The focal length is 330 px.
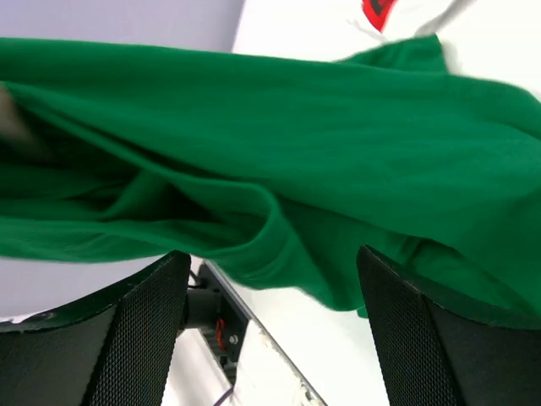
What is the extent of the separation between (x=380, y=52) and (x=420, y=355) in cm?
28.2

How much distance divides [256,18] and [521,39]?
0.48m

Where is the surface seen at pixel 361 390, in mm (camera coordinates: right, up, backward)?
(81, -176, -318)

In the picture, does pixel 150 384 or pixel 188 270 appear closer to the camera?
pixel 150 384

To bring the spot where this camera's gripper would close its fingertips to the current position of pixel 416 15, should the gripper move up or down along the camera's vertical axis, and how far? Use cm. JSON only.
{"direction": "up", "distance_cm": 19.2}

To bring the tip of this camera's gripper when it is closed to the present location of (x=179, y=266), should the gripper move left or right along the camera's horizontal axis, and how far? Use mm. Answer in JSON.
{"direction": "left", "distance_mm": 37}

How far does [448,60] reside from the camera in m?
0.29

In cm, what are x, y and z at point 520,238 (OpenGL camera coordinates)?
(15.9, -2.0, -21.4)

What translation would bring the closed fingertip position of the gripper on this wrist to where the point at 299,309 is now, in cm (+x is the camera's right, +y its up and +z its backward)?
(2.9, -10.6, -25.8)

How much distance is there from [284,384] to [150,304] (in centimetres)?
36.1

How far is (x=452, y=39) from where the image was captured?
0.953 feet

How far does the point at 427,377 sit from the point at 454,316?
19 mm

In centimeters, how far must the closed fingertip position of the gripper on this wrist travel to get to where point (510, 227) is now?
16.6

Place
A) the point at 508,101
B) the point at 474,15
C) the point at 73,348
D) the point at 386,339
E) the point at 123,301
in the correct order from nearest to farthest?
the point at 73,348 < the point at 123,301 < the point at 386,339 < the point at 508,101 < the point at 474,15

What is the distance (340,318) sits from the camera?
352 mm

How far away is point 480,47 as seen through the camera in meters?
0.27

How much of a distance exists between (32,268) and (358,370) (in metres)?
0.67

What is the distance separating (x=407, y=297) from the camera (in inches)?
3.67

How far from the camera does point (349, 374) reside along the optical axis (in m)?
0.33

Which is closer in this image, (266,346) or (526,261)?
(526,261)

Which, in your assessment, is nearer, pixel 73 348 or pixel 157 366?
pixel 73 348

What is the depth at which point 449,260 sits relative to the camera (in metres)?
0.26

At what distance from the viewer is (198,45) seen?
0.69 meters

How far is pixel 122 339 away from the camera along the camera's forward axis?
8.3 cm

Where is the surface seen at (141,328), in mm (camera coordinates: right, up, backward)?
(-39, -34, -94)

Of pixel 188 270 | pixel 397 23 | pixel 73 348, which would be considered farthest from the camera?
pixel 397 23

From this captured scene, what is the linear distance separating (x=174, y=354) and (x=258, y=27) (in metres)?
0.68
